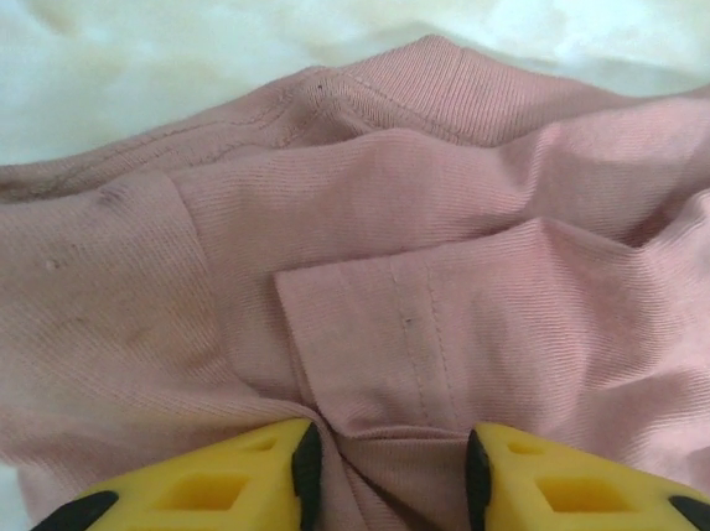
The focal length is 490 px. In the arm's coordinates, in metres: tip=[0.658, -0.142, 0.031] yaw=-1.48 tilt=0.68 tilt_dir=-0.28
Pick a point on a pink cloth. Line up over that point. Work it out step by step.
Pink cloth: at (425, 239)
Where the gripper would land: (392, 445)
Gap right in the image ≈ 0.006 m
Gap up in the image ≈ 0.041 m
Image right, in the arm's axes = (cos(yaw), sin(yaw)) = (cos(-1.48), sin(-1.48)) = (0.091, -0.996)
Image up, in the arm's axes = (-sin(yaw), cos(yaw)) = (0.996, 0.091)
Move = gap right × image right + gap up × image up = 0.006 × (0.091, -0.996) + 0.041 × (0.996, 0.091) = (0.041, -0.002) m
Goal = tip + move = (0.658, -0.142) + (0.041, -0.002) = (0.699, -0.144) m
Distance to move = √(0.041² + (-0.002)²) = 0.041 m
Lined up before moving (within 0.02 m)? 0.041 ≥ 0.02, so no
